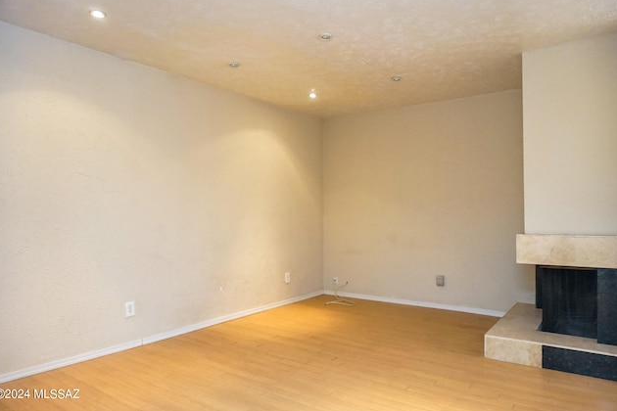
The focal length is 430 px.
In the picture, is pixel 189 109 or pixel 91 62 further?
pixel 189 109

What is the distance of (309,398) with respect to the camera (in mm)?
2621

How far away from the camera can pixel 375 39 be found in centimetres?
319

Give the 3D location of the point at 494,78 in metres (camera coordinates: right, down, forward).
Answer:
(1.83, -1.25, 4.21)

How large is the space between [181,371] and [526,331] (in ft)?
8.84

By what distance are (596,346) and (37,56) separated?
14.8 feet

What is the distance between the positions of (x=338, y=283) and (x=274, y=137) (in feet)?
7.18

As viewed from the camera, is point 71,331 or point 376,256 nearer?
point 71,331

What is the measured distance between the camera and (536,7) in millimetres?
2698

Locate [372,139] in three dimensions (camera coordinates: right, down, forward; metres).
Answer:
(0.84, -0.87, 5.59)

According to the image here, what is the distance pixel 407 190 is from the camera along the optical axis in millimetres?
5330

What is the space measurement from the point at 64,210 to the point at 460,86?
3878 mm

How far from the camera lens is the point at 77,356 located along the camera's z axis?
3238 mm

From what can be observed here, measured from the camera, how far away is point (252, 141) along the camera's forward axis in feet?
15.9

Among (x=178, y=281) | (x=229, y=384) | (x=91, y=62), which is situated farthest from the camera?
(x=178, y=281)

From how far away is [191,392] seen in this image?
8.85ft

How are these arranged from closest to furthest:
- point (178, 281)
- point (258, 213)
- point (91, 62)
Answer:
point (91, 62) < point (178, 281) < point (258, 213)

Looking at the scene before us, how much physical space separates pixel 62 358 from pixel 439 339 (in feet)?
10.1

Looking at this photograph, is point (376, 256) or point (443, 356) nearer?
point (443, 356)

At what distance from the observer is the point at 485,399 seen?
2.60 metres

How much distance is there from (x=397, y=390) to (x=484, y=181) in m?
2.94

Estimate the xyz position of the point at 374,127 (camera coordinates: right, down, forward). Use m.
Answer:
(0.86, -1.02, 5.56)

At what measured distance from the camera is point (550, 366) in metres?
3.09
